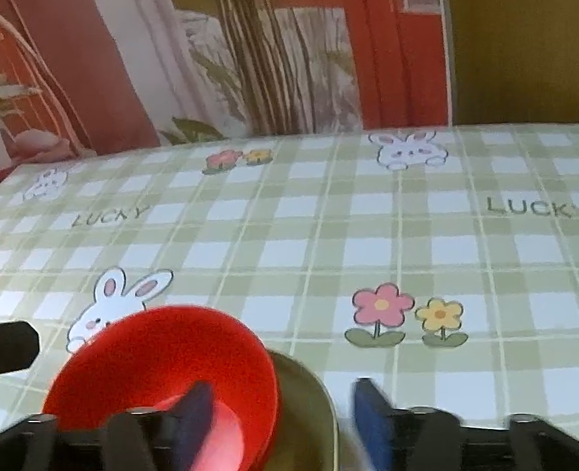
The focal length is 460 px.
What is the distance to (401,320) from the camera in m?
0.30

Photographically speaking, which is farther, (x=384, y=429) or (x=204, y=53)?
(x=204, y=53)

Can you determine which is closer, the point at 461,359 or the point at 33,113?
the point at 461,359

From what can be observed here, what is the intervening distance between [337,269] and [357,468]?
0.515 feet

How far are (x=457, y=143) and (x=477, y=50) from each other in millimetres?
125

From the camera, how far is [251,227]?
1.347ft

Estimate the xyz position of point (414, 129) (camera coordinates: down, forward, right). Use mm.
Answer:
(-122, 515, 142)

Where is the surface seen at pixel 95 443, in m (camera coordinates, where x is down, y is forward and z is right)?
(0.040, 0.079, -0.038)

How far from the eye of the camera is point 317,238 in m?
0.38

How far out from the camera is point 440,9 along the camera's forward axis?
0.46 metres

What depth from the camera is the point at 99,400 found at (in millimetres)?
240

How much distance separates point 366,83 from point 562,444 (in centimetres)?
51.0

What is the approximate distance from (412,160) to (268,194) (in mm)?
147

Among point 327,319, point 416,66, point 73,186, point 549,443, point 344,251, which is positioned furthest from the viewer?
point 73,186

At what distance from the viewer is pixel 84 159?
65.0cm

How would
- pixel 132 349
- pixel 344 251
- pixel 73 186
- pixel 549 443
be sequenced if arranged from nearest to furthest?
pixel 549 443 < pixel 132 349 < pixel 344 251 < pixel 73 186

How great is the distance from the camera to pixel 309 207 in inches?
16.45

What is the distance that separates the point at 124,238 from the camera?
1.440ft

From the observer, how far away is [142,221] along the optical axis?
0.46 metres

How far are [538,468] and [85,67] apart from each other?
2.130 ft

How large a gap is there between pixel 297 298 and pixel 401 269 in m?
0.08

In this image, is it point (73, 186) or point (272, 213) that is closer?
point (272, 213)

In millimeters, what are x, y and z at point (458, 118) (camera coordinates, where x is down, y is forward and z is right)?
(-146, 538, 206)
